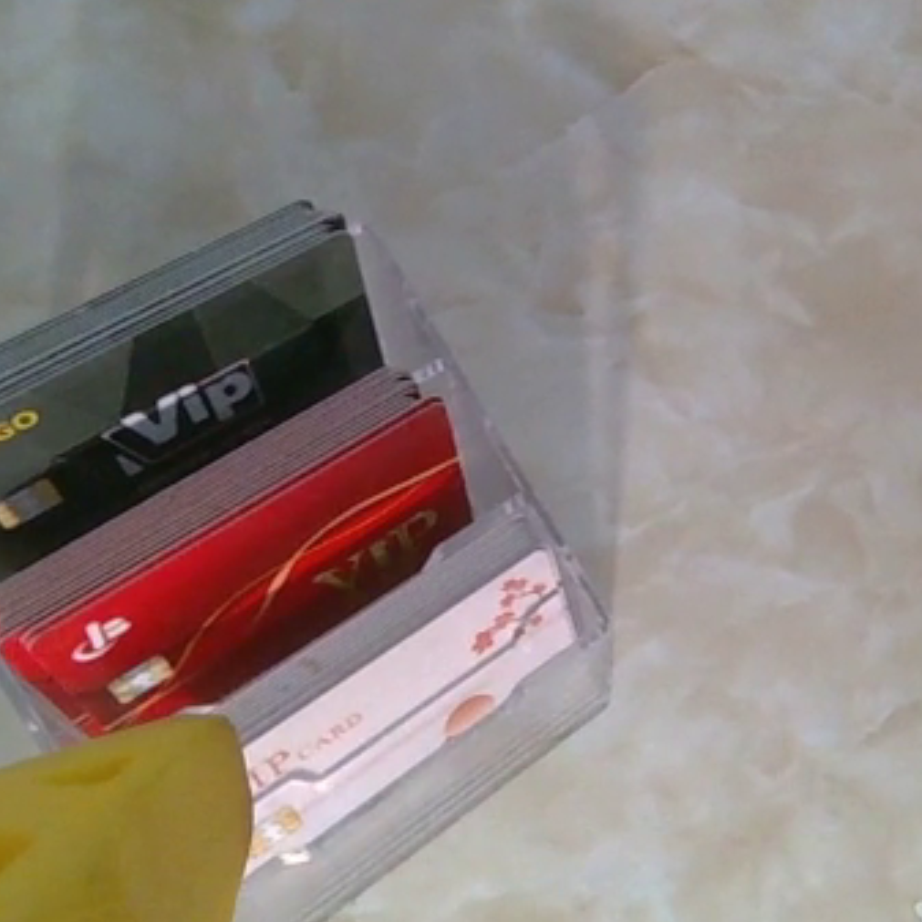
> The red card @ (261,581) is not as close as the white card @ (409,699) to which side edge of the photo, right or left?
right
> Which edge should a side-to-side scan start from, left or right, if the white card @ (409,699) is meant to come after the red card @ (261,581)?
left
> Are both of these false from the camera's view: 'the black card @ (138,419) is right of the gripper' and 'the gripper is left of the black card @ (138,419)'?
yes
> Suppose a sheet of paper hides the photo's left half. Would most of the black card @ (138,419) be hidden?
yes
